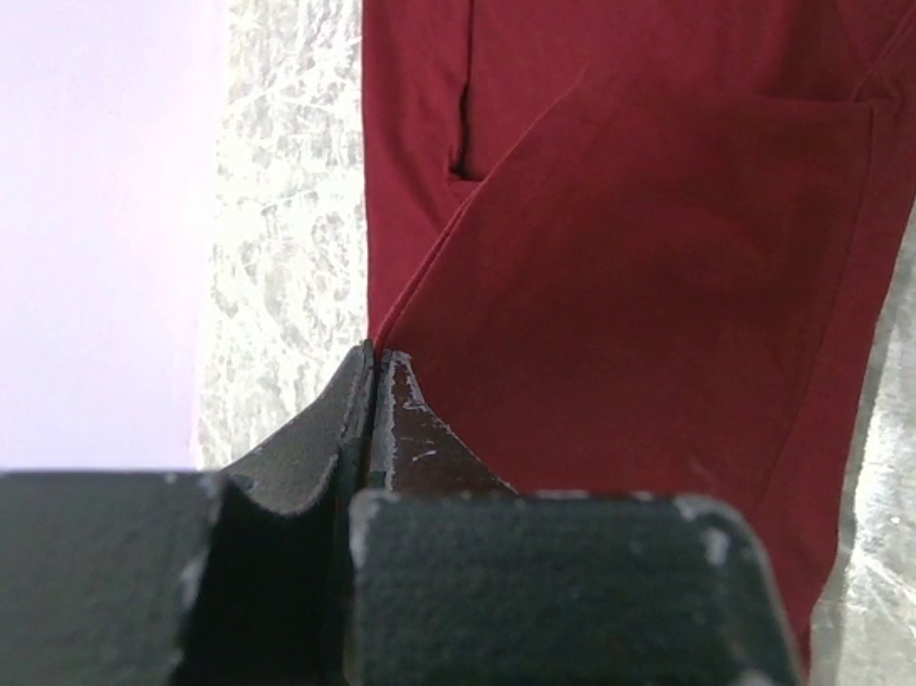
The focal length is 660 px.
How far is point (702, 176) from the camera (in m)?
0.262
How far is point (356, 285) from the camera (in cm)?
49.2
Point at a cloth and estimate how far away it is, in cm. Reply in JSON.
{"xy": [752, 150], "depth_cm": 26.9}
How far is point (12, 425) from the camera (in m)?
0.550
